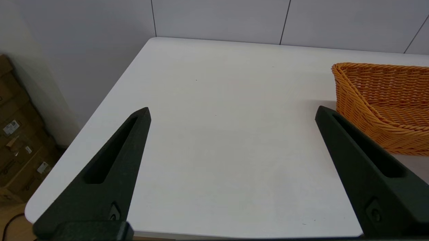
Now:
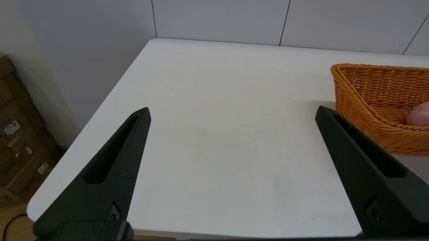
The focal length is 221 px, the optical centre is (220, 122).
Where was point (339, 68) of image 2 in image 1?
[340, 68]
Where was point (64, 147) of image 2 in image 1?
[64, 146]
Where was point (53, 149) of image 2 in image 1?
[53, 149]
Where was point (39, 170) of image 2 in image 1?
[39, 170]
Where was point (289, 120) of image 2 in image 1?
[289, 120]
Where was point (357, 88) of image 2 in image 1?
[358, 87]
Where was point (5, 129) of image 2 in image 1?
[4, 129]
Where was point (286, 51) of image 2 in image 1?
[287, 49]
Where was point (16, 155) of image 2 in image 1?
[16, 154]
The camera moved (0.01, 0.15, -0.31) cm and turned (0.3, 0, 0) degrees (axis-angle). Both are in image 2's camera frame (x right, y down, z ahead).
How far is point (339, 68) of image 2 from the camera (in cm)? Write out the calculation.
In image 1: (340, 68)
Lens distortion: small
Without the rotation = (340, 68) rotated by (-0.3, 0, 0) degrees = (340, 69)
Shift in x = 340 − 339 = 1 px, too small to triangulate
Depth ≈ 42.4 cm
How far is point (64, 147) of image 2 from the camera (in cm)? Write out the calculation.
In image 1: (64, 146)
Lens distortion: small
Without the rotation = (64, 146) rotated by (-0.3, 0, 0) degrees = (64, 147)
Shift in x = 64 − 64 = 0 px, too small to triangulate
Depth ≈ 115.3 cm
